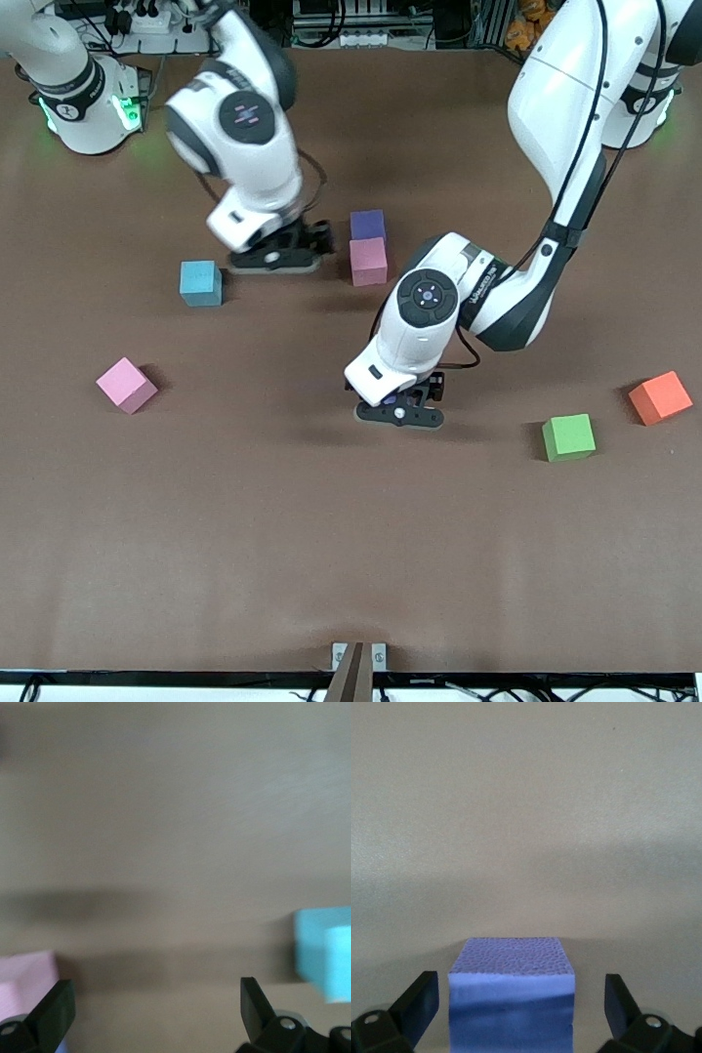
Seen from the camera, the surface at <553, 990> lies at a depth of 12.7 centimetres.
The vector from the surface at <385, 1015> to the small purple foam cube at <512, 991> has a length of 5.0 centimetres.
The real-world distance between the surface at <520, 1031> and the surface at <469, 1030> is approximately 2.3 centimetres.
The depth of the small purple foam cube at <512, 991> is 12.6 centimetres.
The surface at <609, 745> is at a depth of 18.1 centimetres.
